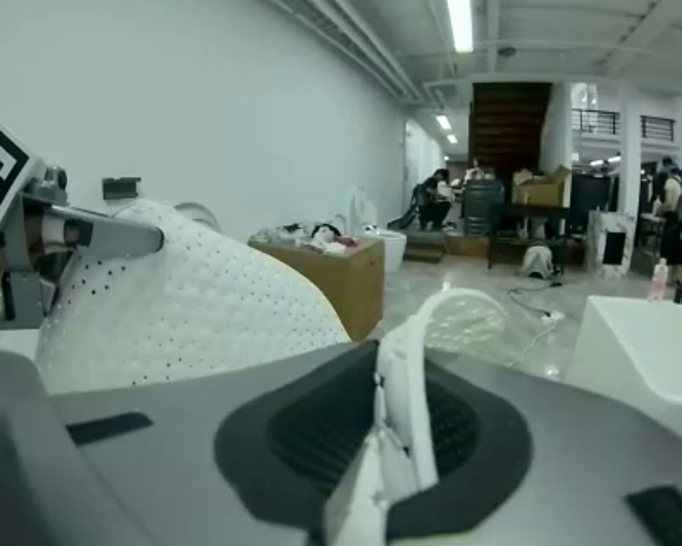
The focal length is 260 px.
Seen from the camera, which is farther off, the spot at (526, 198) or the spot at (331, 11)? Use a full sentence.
Depth comparison of the spot at (526, 198) and the spot at (331, 11): the farther is the spot at (526, 198).
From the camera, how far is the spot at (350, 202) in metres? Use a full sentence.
The camera sees the spot at (350, 202) at a depth of 3.11 m.
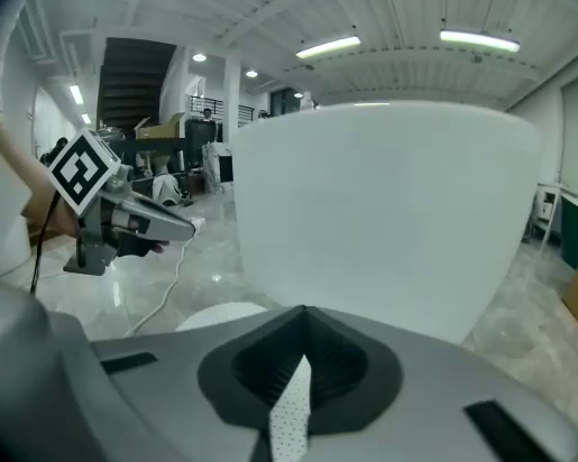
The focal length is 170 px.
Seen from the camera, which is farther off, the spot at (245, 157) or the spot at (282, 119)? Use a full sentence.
Depth comparison of the spot at (245, 157) and the spot at (282, 119): the farther is the spot at (245, 157).
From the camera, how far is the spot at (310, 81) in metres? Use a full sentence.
The camera sees the spot at (310, 81) at a depth of 3.76 m.
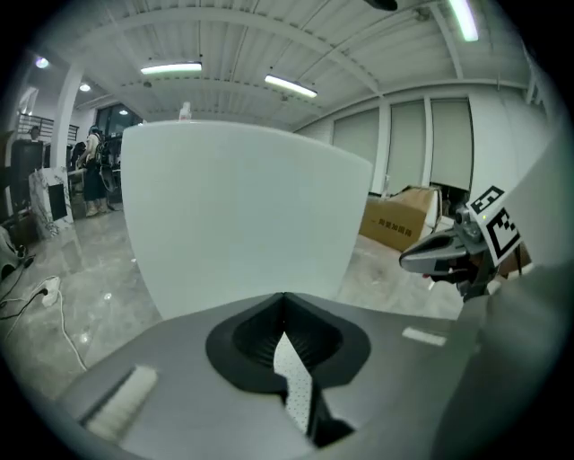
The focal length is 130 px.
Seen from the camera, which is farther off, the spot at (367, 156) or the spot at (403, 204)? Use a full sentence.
Depth comparison of the spot at (367, 156) and the spot at (403, 204): the farther is the spot at (367, 156).
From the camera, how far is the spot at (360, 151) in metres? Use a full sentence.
The camera sees the spot at (360, 151) at a depth of 2.91 m.
